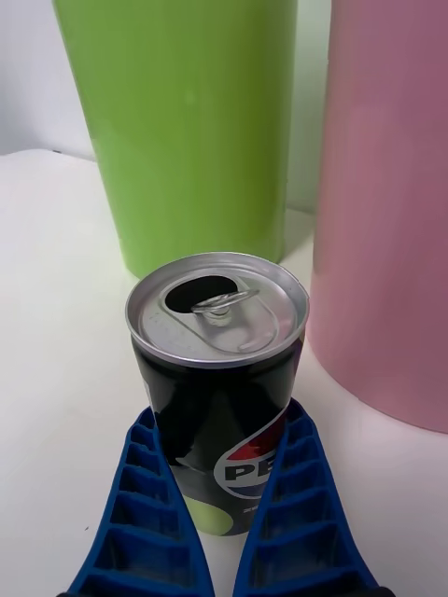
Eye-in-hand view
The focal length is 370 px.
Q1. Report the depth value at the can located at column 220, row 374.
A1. 94 millimetres

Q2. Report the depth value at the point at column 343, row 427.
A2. 192 millimetres

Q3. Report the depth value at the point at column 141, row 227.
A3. 269 millimetres

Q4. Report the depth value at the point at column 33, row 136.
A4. 661 millimetres

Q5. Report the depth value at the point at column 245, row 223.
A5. 264 millimetres

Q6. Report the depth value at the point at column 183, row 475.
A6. 126 millimetres

